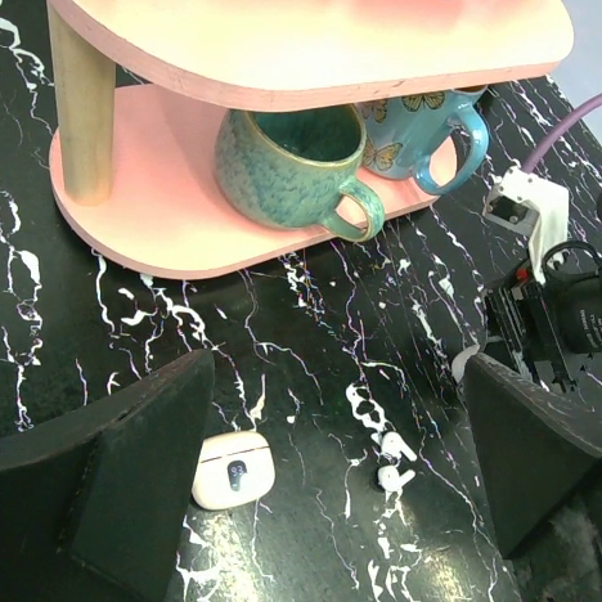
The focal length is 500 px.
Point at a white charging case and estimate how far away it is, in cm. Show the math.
Pixel: (234, 470)
Edge pixels: (224, 434), (238, 504)
Size in pixels = sqrt((238 - 224)**2 + (504 - 434)**2) = 71 px
Real size ~ 4.4 cm
Distance = focal length * real size / size in pixels = 500 * 4.4 / 71 = 31.0 cm
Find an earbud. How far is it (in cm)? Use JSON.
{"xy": [391, 480], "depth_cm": 37.1}
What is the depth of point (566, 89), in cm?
78.8
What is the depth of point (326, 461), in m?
0.36
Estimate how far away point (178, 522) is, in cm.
11.9
